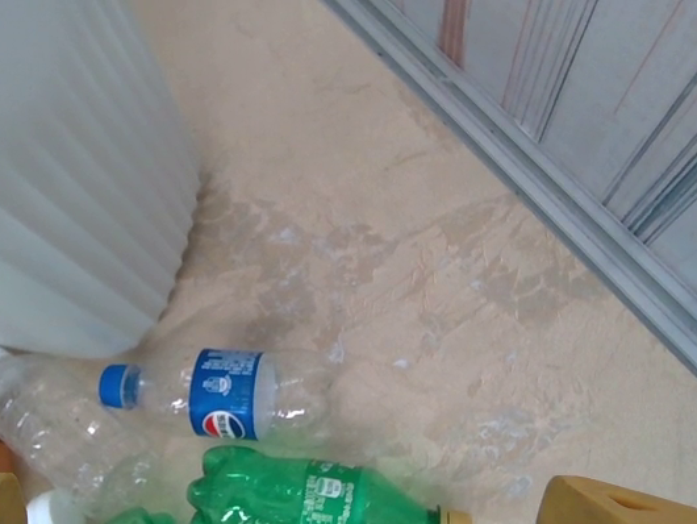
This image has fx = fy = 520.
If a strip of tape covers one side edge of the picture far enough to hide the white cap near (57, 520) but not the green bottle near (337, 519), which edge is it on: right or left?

left

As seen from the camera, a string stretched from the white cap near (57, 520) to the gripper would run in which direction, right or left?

right

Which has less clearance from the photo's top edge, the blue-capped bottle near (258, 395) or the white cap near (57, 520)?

the blue-capped bottle

